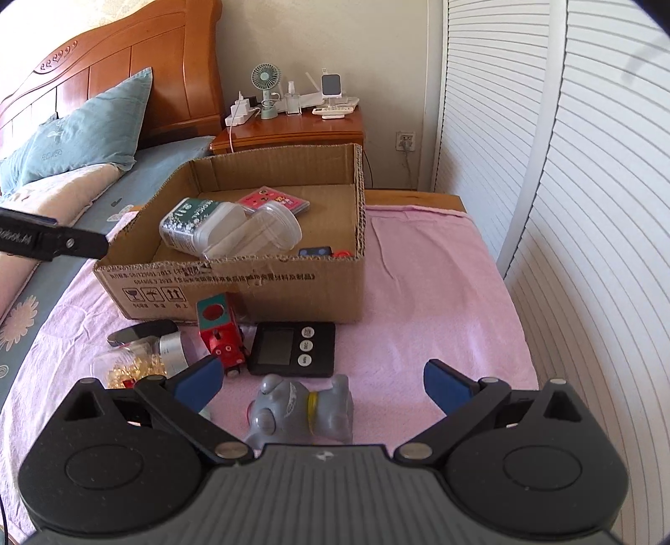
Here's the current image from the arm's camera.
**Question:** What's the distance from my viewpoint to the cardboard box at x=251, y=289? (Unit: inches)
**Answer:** Around 9.6 inches

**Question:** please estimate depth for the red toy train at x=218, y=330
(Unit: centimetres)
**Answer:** Around 22.2 centimetres

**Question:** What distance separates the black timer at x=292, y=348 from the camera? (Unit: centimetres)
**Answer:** Around 25.2 centimetres

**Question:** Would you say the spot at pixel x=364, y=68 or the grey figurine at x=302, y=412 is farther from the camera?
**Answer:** The spot at pixel x=364, y=68

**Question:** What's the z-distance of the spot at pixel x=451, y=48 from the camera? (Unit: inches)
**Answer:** Around 31.3 inches

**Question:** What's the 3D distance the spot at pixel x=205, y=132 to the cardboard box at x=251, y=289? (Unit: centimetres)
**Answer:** Around 101.4 centimetres

